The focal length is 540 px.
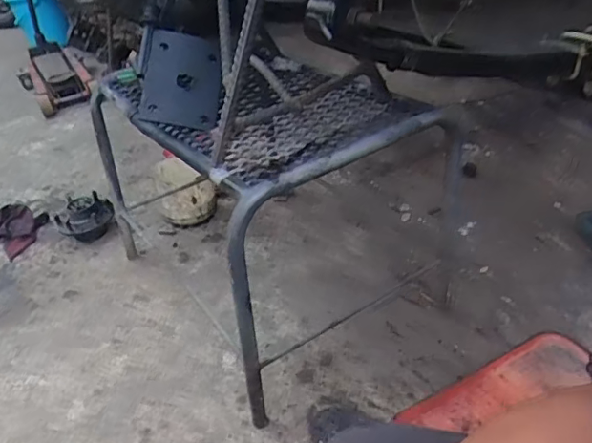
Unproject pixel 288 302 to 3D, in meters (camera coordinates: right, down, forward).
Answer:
(-0.016, 0.178, 1.187)

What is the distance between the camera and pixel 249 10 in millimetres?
713

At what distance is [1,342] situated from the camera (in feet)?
3.783

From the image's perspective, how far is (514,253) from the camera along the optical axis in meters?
1.189

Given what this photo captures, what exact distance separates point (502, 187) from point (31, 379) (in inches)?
46.76

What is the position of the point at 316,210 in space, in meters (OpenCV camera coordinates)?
(0.053, -0.029, 1.396)

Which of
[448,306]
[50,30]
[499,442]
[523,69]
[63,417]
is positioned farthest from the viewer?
[50,30]

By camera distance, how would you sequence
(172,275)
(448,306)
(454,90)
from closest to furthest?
(448,306) < (172,275) < (454,90)

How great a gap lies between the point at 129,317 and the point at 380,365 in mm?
551

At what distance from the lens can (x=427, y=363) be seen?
101.5 cm

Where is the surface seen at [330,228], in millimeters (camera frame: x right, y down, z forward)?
(88, 18, 1362)

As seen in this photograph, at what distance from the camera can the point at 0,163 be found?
1.822 meters

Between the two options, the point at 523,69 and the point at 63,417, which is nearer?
the point at 523,69

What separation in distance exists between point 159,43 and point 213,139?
0.216 meters

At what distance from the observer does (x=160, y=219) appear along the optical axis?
1.407 metres

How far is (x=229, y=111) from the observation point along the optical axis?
74.9 centimetres

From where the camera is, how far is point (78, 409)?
1.004m

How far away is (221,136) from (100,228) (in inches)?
29.70

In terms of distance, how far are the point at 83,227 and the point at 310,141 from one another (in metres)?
0.808

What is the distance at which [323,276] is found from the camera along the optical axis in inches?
49.56

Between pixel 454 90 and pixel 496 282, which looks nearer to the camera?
pixel 496 282

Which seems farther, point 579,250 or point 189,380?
point 579,250

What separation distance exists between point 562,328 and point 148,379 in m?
0.807
